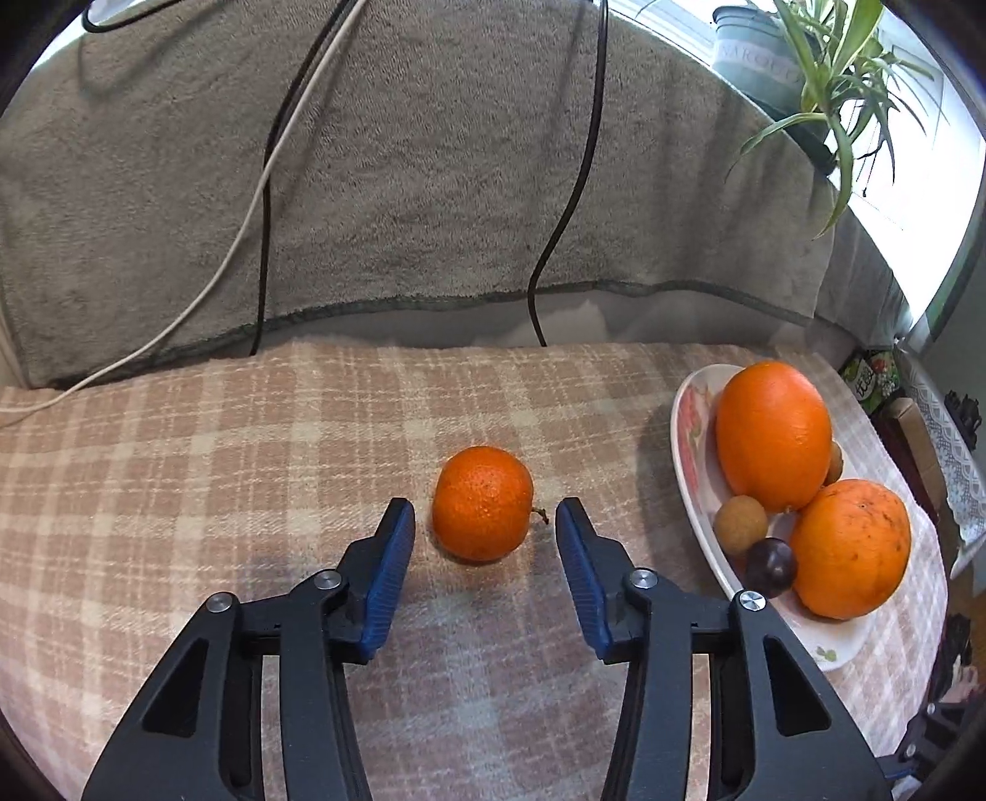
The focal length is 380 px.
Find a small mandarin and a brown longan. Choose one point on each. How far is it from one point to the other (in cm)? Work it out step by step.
Small mandarin: pixel (482, 504), depth ≈ 10.8 cm
Brown longan: pixel (741, 524), depth ≈ 12.3 cm
Gap across the image ≈ 10.7 cm
Depth gap = 12.3 − 10.8 = 1.5 cm
Straight-line distance = √(gap across the image² + depth gap²) = √(10.7² + 1.5²) = 10.8 cm
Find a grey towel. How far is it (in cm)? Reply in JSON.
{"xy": [401, 185], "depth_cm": 14.6}
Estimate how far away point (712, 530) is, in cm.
13.1
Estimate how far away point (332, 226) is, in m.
0.150
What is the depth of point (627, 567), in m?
0.081
